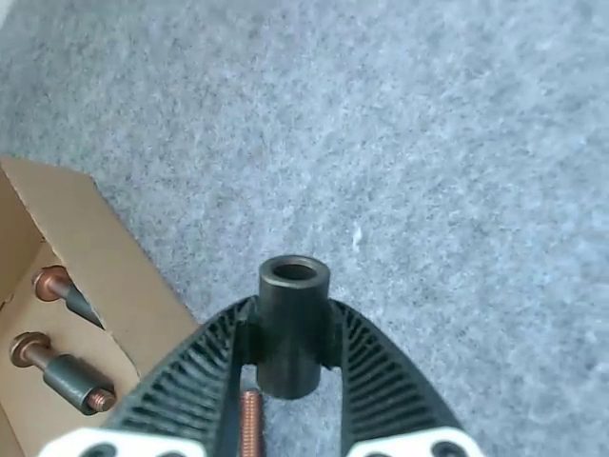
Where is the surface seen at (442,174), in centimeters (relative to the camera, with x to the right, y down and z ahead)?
(4.9, -2.1, 16.5)

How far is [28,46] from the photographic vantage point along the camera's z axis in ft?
0.97

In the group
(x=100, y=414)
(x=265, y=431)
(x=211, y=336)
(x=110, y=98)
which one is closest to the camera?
(x=211, y=336)

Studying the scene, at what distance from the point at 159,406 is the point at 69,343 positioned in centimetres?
20.0

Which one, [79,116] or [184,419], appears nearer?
[184,419]

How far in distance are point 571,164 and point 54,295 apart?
0.842 ft

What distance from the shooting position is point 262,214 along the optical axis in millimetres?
199

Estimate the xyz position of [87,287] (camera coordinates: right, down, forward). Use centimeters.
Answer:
(-9.4, 2.4, 17.8)

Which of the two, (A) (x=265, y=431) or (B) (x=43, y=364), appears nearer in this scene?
(A) (x=265, y=431)

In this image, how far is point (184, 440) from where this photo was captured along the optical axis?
7.6cm

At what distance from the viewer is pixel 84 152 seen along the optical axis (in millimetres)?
259

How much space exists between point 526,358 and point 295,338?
0.09 metres

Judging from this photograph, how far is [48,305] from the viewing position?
25.9 cm

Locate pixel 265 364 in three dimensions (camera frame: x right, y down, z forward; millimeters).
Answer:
(-14, 37, 117)

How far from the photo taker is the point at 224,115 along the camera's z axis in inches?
8.43

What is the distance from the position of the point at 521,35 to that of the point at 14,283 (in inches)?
12.01

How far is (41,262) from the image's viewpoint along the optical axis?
0.27 meters

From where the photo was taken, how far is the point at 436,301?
161 millimetres

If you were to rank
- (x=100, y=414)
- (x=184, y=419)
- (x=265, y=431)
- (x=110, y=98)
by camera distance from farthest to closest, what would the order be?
(x=110, y=98), (x=100, y=414), (x=265, y=431), (x=184, y=419)

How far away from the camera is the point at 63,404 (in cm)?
24.5

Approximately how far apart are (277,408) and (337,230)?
0.08 meters

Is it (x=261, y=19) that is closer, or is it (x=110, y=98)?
(x=261, y=19)

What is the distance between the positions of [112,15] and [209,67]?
0.09 meters
